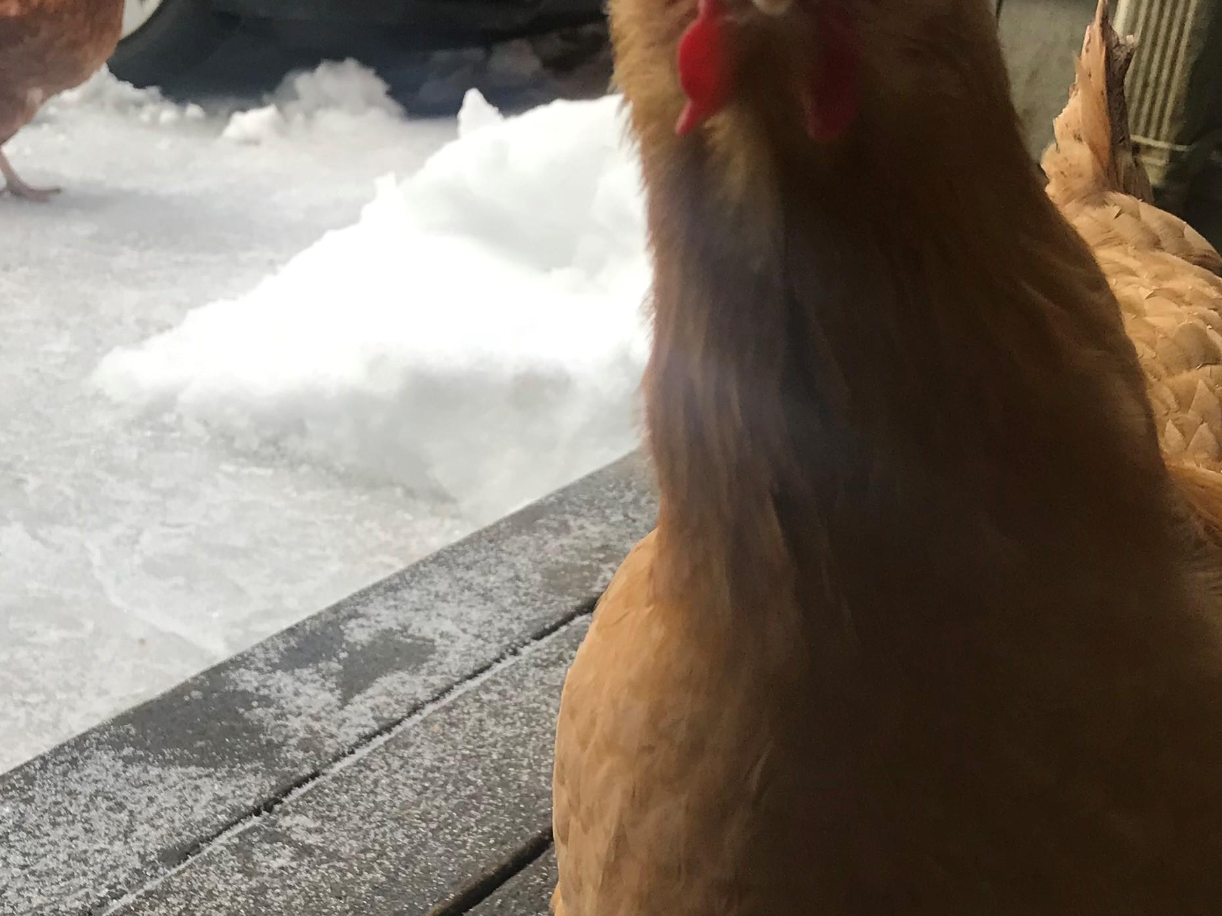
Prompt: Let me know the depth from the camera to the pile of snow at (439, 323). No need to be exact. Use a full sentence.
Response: The camera sees the pile of snow at (439, 323) at a depth of 3.0 metres.

